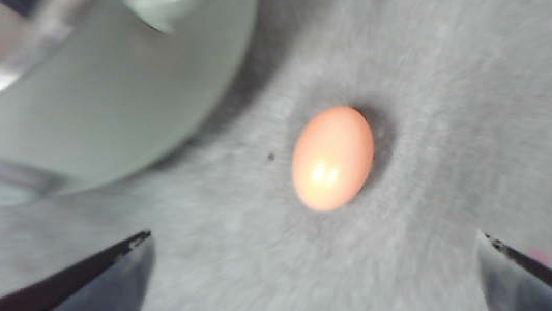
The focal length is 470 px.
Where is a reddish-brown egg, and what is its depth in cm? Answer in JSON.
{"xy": [332, 159], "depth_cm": 24.2}
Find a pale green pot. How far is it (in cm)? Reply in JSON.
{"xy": [121, 83], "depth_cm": 21.2}
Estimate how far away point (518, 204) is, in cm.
24.9
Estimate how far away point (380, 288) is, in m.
0.254
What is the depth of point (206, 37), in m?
0.239
